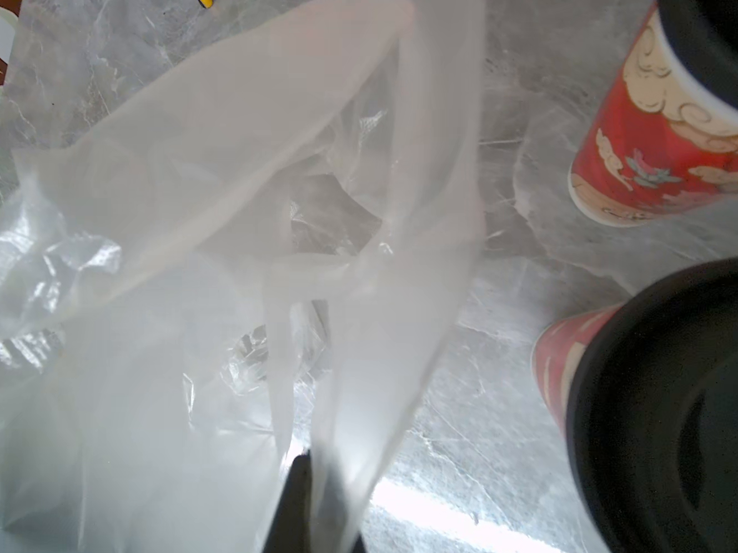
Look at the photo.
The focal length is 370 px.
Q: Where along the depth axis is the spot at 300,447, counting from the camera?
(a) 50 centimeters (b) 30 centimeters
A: b
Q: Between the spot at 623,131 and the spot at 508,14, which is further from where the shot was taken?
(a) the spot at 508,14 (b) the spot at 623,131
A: a
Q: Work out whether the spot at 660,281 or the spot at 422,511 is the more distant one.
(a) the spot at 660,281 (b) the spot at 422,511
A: b
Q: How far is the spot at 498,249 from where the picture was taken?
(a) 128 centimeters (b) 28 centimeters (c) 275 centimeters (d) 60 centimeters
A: b
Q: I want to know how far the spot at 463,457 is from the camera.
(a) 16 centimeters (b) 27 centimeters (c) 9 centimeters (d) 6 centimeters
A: b
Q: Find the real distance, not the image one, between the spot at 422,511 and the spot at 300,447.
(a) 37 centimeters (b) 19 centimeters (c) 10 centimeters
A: c
